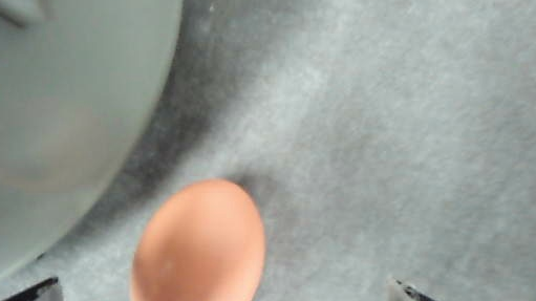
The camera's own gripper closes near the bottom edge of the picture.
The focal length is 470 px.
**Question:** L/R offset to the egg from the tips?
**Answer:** 11 mm left

